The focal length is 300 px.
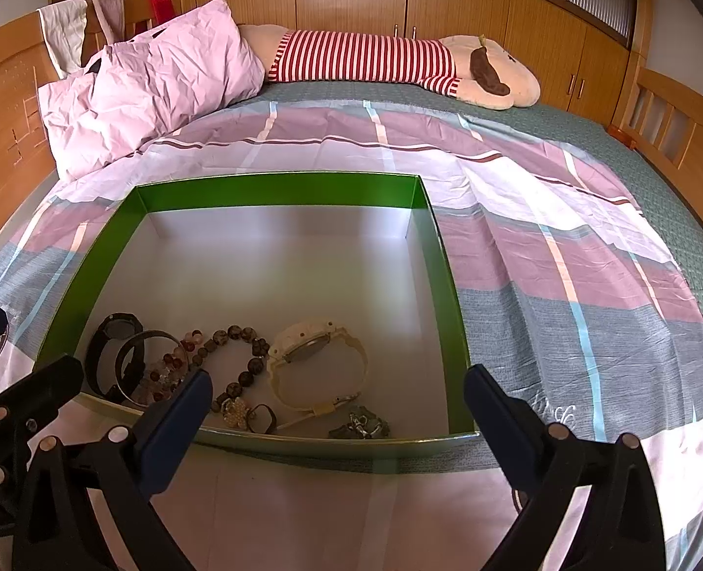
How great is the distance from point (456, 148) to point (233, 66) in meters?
0.52

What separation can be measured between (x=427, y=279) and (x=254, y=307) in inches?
5.47

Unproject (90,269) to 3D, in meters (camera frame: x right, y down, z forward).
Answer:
(-0.213, -0.013, 0.178)

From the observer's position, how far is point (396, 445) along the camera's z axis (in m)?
0.12

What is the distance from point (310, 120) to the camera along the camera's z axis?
0.49 m

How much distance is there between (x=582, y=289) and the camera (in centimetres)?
26.3

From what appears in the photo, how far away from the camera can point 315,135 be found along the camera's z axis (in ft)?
1.49

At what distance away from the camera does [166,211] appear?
0.844 feet

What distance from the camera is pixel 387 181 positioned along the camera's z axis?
0.24 metres

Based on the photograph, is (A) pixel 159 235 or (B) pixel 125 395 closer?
(B) pixel 125 395

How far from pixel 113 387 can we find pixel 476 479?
26.7 centimetres

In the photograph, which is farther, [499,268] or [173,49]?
[173,49]

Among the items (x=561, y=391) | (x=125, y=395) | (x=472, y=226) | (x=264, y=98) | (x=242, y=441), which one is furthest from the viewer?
(x=264, y=98)

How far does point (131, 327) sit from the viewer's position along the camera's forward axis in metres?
0.20

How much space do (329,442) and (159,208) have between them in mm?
272

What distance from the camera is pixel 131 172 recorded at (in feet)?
1.28

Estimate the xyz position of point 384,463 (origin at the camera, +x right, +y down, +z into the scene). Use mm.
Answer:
(21, 112, 166)

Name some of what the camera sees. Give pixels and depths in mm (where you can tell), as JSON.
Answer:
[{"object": "metal bangle", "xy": [136, 363]}, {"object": "black watch", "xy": [116, 329], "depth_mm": 195}, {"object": "plaid sheet", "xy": [565, 257], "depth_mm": 293}, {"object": "small dark trinket", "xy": [359, 425], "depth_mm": 172}, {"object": "dark bead bracelet", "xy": [240, 350]}, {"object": "cream watch", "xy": [318, 361], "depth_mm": 209}]
